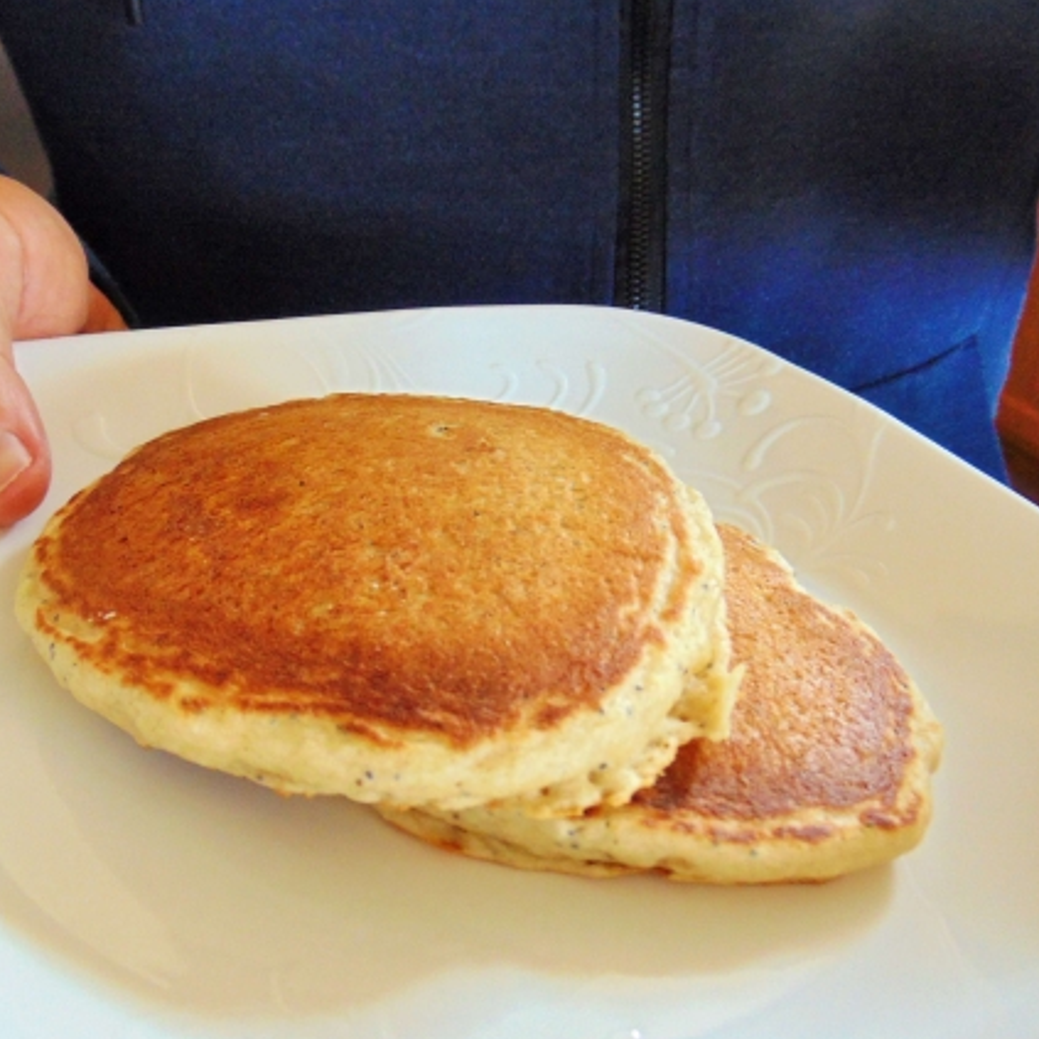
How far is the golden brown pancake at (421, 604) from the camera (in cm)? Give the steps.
Endpoints: (20, 587), (729, 636)
True size ≈ 11.3 cm
Size in the image = √((729 - 20)² + (636 - 587)²) = 711 px
Focal length ≈ 1590 px
Depth = focal length × true size / size in the image = 1590 × 11.3 / 711 = 25.3 cm
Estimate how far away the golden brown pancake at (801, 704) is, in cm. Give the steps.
Endpoints: (384, 812), (932, 812)
True size ≈ 8.5 cm
Size in the image = 932 - 384 = 548 px
Depth = focal length × true size / size in the image = 1590 × 8.5 / 548 = 24.7 cm
